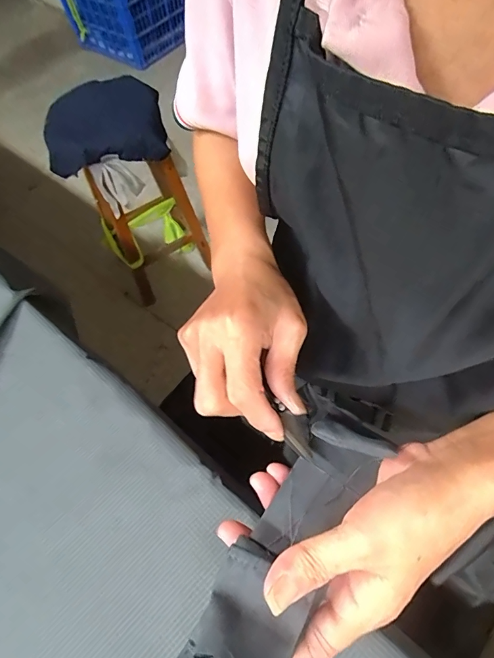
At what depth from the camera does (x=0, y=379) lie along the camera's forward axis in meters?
0.407

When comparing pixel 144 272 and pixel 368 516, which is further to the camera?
pixel 144 272

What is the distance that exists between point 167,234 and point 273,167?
1308mm

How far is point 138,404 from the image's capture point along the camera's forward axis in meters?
0.380

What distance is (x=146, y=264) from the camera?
133.9 centimetres

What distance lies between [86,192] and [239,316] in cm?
217.5

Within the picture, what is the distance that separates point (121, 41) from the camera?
1.971 meters

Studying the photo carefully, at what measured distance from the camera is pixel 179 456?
0.341m

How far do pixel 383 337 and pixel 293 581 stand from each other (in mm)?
128

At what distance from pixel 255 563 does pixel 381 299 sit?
145 millimetres

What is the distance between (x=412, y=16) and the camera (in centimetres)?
15.5

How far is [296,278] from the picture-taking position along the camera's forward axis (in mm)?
309

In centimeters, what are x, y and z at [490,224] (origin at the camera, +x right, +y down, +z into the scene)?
(8.0, -3.4, 13.0)

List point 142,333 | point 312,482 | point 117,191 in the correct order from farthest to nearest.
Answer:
1. point 142,333
2. point 117,191
3. point 312,482

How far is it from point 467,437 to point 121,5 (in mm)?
2312

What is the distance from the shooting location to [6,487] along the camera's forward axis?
0.349 m

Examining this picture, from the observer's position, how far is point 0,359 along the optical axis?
418mm

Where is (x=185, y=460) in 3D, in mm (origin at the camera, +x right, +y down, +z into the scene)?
(-52, 113, 338)

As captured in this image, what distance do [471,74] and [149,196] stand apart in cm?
157.1

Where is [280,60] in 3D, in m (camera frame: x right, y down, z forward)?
(0.016, -0.129, 0.189)

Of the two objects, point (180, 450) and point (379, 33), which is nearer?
point (379, 33)

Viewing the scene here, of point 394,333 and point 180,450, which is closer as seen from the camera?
point 394,333

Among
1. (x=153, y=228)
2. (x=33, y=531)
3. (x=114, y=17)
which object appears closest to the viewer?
(x=33, y=531)
